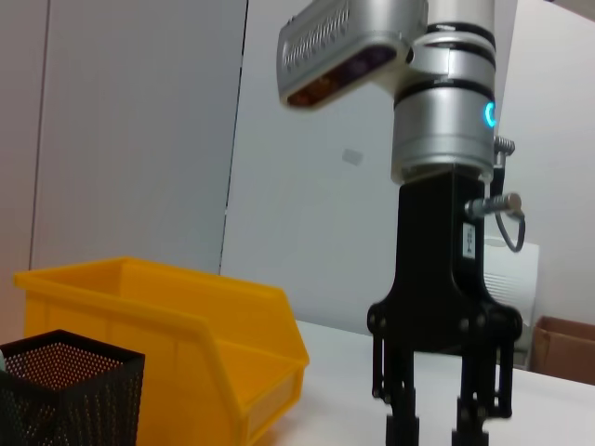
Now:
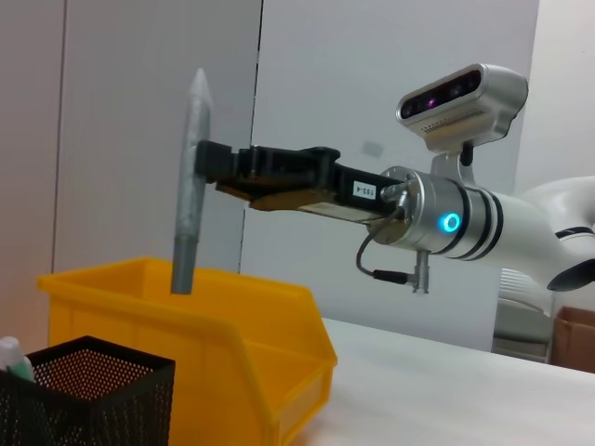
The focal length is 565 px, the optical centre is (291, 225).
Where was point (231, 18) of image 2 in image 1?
[216, 24]
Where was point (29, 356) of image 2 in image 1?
[1, 347]
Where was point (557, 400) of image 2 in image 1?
[524, 404]
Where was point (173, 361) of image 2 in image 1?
[143, 355]
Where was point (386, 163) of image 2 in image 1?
[364, 171]
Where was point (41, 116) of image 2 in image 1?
[22, 115]
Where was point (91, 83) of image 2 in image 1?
[73, 84]
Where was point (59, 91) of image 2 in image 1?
[41, 91]
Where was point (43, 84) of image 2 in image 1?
[25, 83]
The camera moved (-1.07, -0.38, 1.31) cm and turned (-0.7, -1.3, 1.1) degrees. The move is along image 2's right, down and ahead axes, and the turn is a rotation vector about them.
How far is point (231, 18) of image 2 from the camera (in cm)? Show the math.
Same point in image 1: (216, 24)
Lens distortion: small
Without the rotation = (216, 24) rotated by (0.7, 1.3, -1.1) degrees = (225, 18)
Parallax in x = 225 - 231 = -6 px, too small to triangulate
Depth by eye ≈ 80.9 cm
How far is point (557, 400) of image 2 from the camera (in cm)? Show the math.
Same point in image 1: (524, 404)
Lens distortion: small
Without the rotation = (524, 404) rotated by (0.7, 1.3, -1.1) degrees = (542, 393)
Parallax in x = 542 - 557 = -15 px
Pixels from centre = 542 - 291 = 251 px
Depth = (focal length × move right - pixels from centre × move ahead) / parallax = (565 × (-1.07) - 251 × 1.31) / (-15) = (-604.55 - 328.81) / (-15) = -933.36 / (-15) = 62.2 cm
